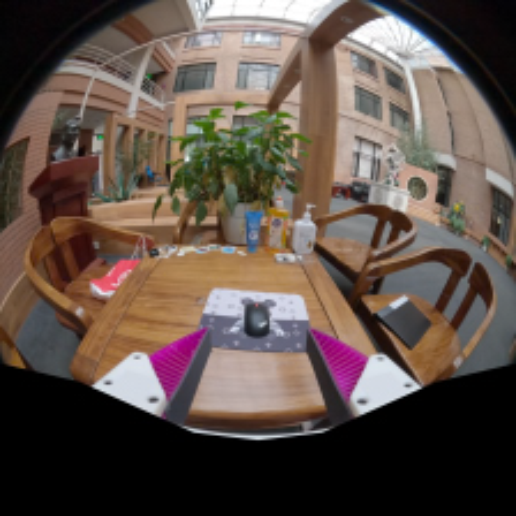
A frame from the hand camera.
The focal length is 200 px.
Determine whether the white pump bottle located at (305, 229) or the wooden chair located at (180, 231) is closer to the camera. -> The white pump bottle.
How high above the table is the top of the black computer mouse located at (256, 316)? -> 27 mm.
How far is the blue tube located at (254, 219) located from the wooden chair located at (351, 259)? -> 762 mm.
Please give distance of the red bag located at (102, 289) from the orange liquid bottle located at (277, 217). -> 779 mm.
